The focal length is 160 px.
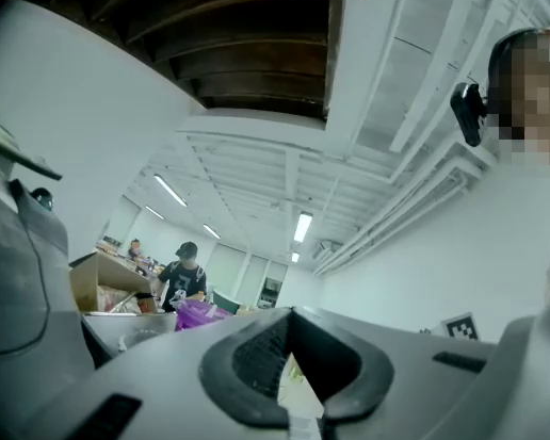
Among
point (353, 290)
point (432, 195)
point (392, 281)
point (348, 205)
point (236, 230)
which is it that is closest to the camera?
point (432, 195)

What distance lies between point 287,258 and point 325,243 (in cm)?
163.1

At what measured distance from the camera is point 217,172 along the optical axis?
8.773ft

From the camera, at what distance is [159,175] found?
2943mm

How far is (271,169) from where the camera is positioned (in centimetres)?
221.2

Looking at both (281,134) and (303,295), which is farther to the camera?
(303,295)

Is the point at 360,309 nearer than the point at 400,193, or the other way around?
the point at 400,193

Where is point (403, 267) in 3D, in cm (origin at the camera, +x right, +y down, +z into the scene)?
(162.3, 60.1, 162.2)

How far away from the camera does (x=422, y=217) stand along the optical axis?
1.514 m

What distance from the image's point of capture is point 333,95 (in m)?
0.914

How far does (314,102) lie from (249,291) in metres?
5.032

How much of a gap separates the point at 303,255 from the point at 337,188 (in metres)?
2.933

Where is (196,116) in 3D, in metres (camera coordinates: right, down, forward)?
(-0.830, -1.081, 1.461)

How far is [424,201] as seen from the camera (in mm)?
1325

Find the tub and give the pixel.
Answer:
(195,313)

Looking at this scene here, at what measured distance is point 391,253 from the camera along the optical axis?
78.11 inches

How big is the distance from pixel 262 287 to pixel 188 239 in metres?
2.805

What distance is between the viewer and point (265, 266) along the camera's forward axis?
198.06 inches
